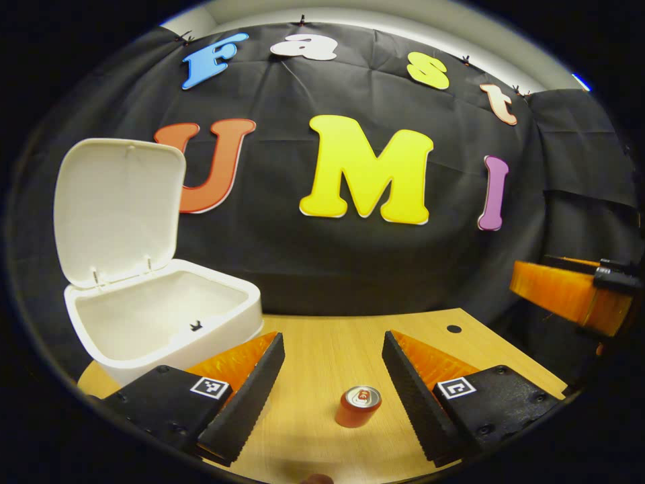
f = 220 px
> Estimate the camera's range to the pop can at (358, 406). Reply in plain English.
Relative to the camera, the pop can at (358, 406) sits at a depth of 212 millimeters.
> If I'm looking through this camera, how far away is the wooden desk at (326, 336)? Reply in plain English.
Relative to the camera, the wooden desk at (326, 336) sits at a depth of 518 millimeters.
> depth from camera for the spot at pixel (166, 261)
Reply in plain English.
Relative to the camera, the spot at pixel (166, 261) sits at a depth of 294 millimeters.
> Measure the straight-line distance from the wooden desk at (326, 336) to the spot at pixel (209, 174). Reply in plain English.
The real-world distance between the wooden desk at (326, 336) and the spot at pixel (209, 174) is approximately 549 millimeters.
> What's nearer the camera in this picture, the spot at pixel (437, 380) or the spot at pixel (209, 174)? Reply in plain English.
Weighing the spot at pixel (437, 380) against the spot at pixel (209, 174) for camera distance, the nearer is the spot at pixel (437, 380).
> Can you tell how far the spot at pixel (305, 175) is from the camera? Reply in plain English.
Looking through the camera, the spot at pixel (305, 175) is about 479 millimeters away.
